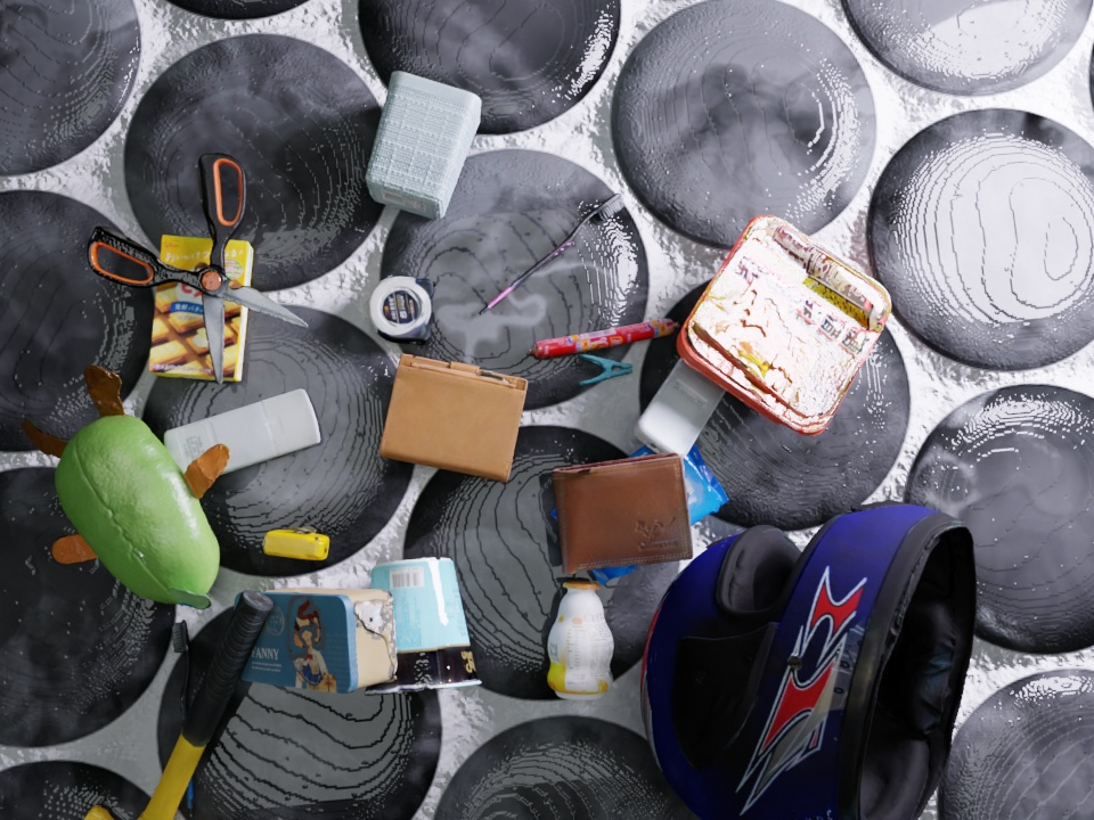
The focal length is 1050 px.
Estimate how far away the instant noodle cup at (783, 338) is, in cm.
100.7
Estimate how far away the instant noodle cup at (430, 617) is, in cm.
98.5
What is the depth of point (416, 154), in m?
0.98
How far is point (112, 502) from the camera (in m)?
0.95
